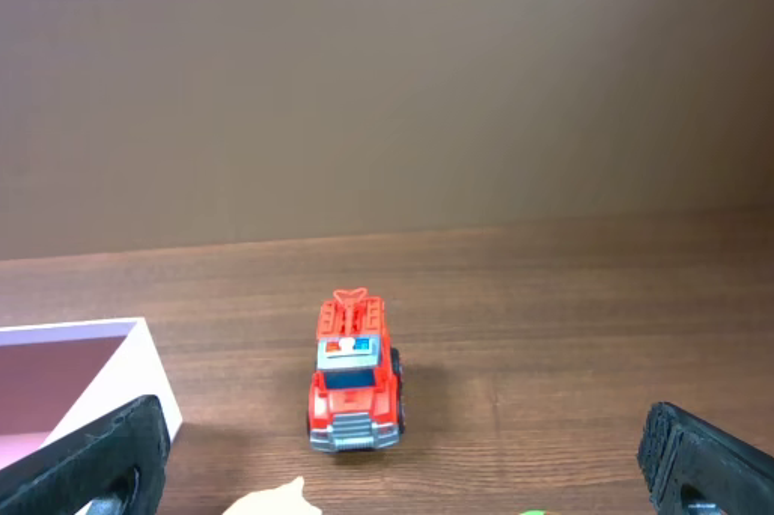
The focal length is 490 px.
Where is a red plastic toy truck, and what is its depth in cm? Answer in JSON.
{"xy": [354, 414], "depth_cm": 29.8}
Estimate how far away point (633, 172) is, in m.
0.61
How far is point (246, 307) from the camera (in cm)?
49.1
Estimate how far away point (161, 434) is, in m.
0.09
